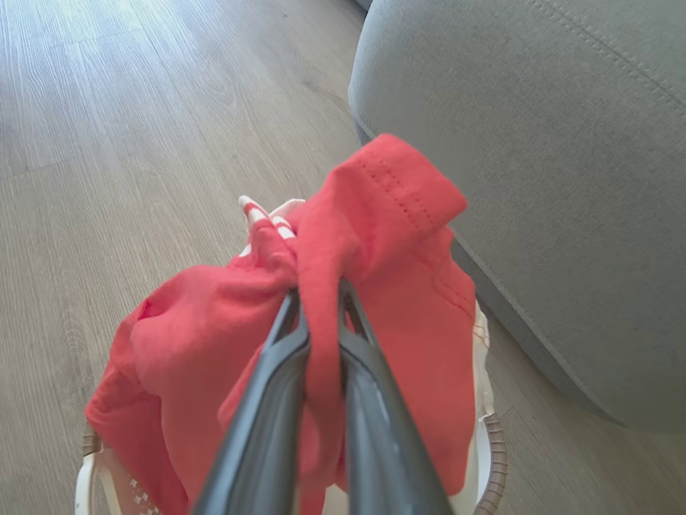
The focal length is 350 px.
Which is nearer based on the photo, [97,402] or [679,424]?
[97,402]

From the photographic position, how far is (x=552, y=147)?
285 mm

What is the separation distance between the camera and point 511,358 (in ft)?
1.571

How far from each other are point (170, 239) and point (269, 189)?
16.1 centimetres

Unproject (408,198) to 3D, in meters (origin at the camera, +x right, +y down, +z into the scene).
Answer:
(0.021, -0.019, 0.114)

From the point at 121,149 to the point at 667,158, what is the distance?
2.141 feet

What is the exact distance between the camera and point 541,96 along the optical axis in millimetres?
280

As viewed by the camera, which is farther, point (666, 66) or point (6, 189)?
point (6, 189)

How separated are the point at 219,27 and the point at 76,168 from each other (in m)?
0.436

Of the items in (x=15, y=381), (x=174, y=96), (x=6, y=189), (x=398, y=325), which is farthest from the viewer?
(x=174, y=96)

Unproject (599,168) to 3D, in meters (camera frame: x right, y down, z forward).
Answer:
(0.195, -0.068, 0.265)

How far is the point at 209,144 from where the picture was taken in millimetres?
564

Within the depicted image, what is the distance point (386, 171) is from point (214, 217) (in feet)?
1.445

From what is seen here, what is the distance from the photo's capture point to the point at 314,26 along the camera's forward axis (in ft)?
2.519

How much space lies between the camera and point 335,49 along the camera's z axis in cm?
73.9

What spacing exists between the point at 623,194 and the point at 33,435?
0.590 meters

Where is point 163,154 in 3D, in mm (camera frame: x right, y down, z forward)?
(-286, -165, 541)

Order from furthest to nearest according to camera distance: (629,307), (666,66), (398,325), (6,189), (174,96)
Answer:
(174,96) → (6,189) → (629,307) → (666,66) → (398,325)

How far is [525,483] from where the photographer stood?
1.348 feet

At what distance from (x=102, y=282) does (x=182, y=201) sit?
0.502 feet

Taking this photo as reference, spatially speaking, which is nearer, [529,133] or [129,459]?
[129,459]

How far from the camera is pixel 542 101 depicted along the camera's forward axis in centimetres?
28.0

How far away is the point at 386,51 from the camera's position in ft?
1.275
